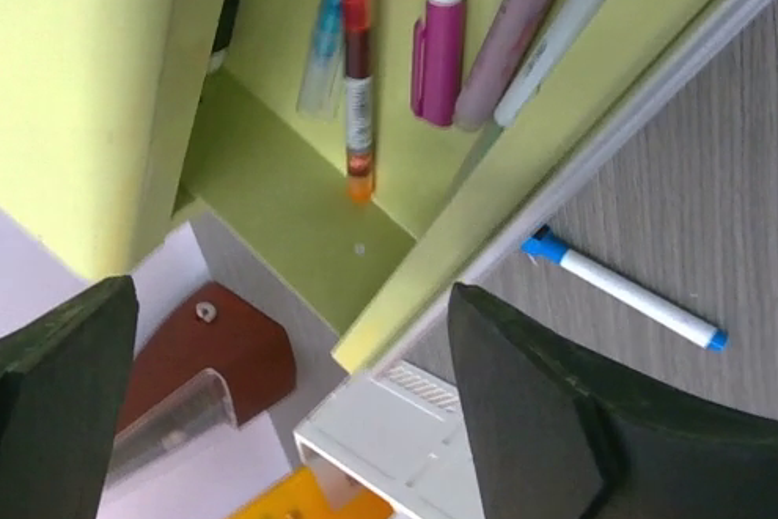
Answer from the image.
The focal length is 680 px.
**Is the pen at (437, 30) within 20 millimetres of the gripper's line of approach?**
No.

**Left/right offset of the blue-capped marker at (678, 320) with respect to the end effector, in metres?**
0.162 metres to the right.

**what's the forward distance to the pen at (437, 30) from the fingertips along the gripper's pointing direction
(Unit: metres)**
0.080 metres.

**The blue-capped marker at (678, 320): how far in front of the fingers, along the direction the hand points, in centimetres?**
6.3 centimetres.

